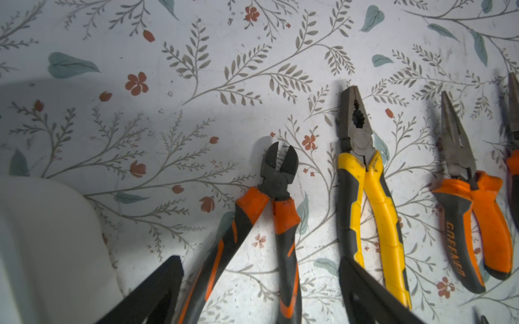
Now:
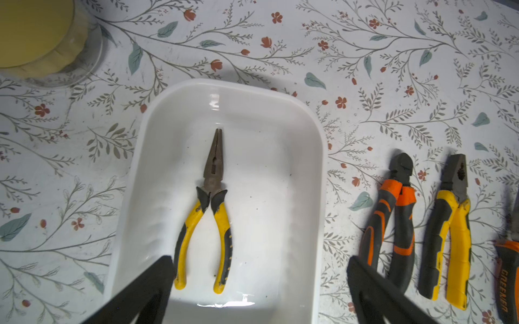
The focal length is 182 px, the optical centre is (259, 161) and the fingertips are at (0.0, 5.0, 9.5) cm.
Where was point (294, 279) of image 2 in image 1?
out of view
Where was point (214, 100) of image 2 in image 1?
out of view
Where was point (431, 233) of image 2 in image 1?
[342, 227]
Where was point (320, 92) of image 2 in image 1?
[90, 81]
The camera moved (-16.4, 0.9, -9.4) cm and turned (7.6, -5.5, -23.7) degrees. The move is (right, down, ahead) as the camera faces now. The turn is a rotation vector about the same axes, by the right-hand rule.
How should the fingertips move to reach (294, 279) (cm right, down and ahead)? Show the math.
Same point in image 1: out of view, so can't triangulate
Depth by eye: about 19.7 cm
Right of the camera: about 3.8 cm
Down from the camera: about 11.9 cm
From the fingertips = (right, down, depth) - fingertips = (3.8, 11.9, 19.7) - (0.0, 5.0, 9.5) = (3.8, 6.9, 10.2) cm
Would closing now pinch that exact spot? no
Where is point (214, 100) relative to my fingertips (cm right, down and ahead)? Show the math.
Same point in image 1: out of view, so can't triangulate
Depth by eye: about 19.3 cm
Right of the camera: about -4.7 cm
Down from the camera: about -6.0 cm
From the fingertips = (right, down, depth) - fingertips = (-4.7, -6.0, 19.3) - (0.0, 5.0, 9.5) = (-4.7, -11.0, 9.8) cm
Would closing now pinch that exact spot? no
